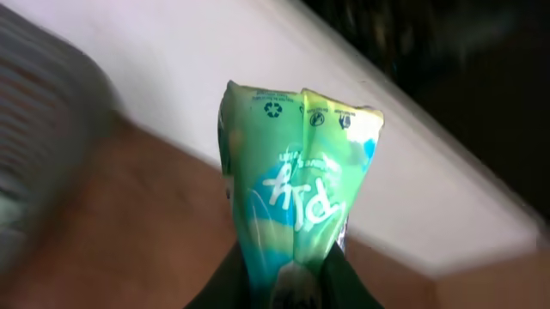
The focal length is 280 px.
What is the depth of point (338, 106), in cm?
7.7
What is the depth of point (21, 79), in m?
0.467
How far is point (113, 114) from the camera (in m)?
0.560
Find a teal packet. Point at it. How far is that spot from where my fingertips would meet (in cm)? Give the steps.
Where the fingertips would meet: pixel (274, 254), depth ≈ 9.5 cm
Teal packet: pixel (298, 138), depth ≈ 7.3 cm
Forward = object depth - fingertip depth = 7.3 - 9.5 = -2.2 cm
Right of the fingertips ≈ 0.7 cm
Down from the fingertips ≈ -3.8 cm
Distance = √(forward² + right² + down²) = √((-2.2)² + 0.7² + (-3.8)²) = 4.4 cm
